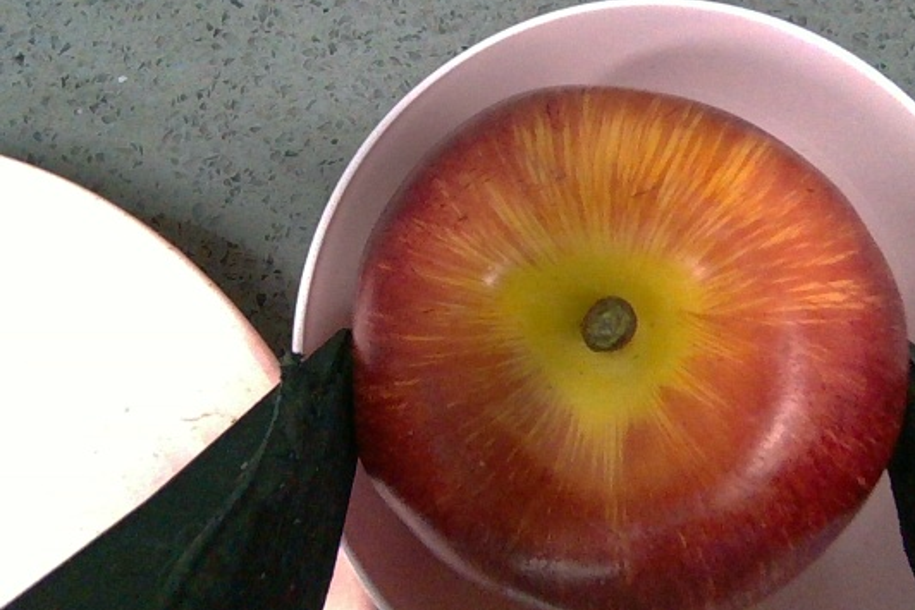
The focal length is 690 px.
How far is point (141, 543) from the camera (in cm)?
6.2
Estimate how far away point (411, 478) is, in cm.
8.1
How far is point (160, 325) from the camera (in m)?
0.14
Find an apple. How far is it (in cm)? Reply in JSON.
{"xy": [628, 325], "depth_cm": 8.0}
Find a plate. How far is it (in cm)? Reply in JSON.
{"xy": [131, 361], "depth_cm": 14.3}
